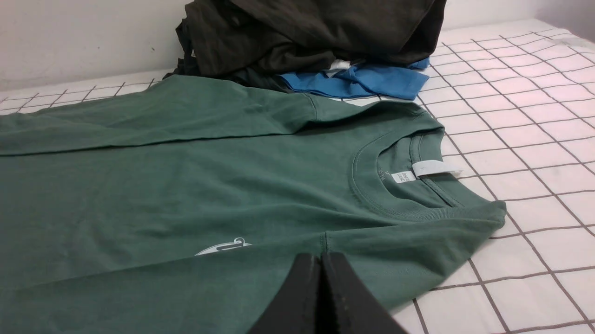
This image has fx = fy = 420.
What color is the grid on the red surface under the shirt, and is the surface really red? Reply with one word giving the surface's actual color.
White

How far from the camera would you say the point seen at (433, 168) is? A rough figure will do.
The camera is 37 cm from the point seen at (433, 168).

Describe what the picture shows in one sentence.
A green shirt lies spread out on a white surface with a grid of dark lines, with black and blue cloth behind it and a dark gripper at the bottom edge.

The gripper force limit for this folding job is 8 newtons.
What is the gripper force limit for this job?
8 newtons

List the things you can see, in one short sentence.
A green shirt, some black and blue fabric, a white surface with a grid of dark lines, and dark gripper tips.

How far is the surface at (343, 266) away from the point seen at (433, 168)? A rough figure will do.
29 cm or so.

